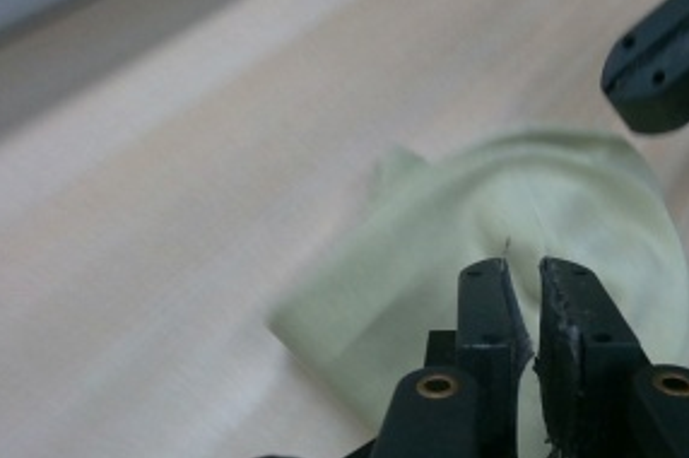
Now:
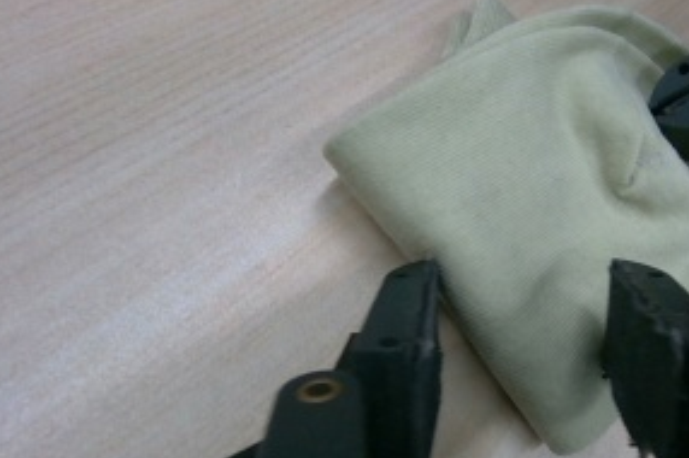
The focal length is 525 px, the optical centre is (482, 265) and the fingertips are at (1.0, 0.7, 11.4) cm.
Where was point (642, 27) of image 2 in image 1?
[542, 131]
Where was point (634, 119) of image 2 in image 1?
[536, 232]
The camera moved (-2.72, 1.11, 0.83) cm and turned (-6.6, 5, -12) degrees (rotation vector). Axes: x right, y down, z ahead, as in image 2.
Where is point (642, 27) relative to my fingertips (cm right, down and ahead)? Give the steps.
In image 1: (542, 131)
Lens distortion: small
Corrected for the turn = (542, 131) rotated by (6.6, -5, 12) degrees = (531, 77)
Shift in x = 531 - 642 = -111 px
Pixels from centre = 531 - 482 = 49 px
Depth = (focal length * move right - pixels from centre * move ahead) / shift = (525 * (-2.72) - 49 * 0.83) / (-111) = (-1428 - 40.67) / (-111) = -1468.67 / (-111) = 13.2 cm
Right of the camera = (x - centre x) * depth / focal length = (642 - 482) * 13.2 / 525 = 4.0 cm
Down from the camera = (y - centre y) * depth / focal length = (27 - 265) * 13.2 / 525 = -6.0 cm
Offset = (right, down, depth) - fingertips = (4.0, -6.0, 13.2) - (1.0, 0.7, 11.4) = (3.0, -6.7, 1.8) cm
If I closed now, would that point be between the fingertips? no
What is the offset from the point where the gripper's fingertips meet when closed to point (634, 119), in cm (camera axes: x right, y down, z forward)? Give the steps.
In image 1: (536, 232)
Lens distortion: small
Corrected for the turn = (536, 232) rotated by (6.6, -5, 12) degrees = (503, 179)
Shift in x = 503 - 634 = -131 px
Pixels from centre = 503 - 482 = 21 px
Depth = (focal length * move right - pixels from centre * move ahead) / shift = (525 * (-2.72) - 21 * 0.83) / (-131) = (-1428 - 17.43) / (-131) = -1445.43 / (-131) = 11.0 cm
Right of the camera = (x - centre x) * depth / focal length = (634 - 482) * 11.0 / 525 = 3.2 cm
Down from the camera = (y - centre y) * depth / focal length = (119 - 265) * 11.0 / 525 = -3.1 cm
Offset = (right, down, depth) - fingertips = (3.2, -3.1, 11.0) - (1.0, 0.7, 11.4) = (2.2, -3.8, -0.4) cm
If I closed now, would that point be between the fingertips? no
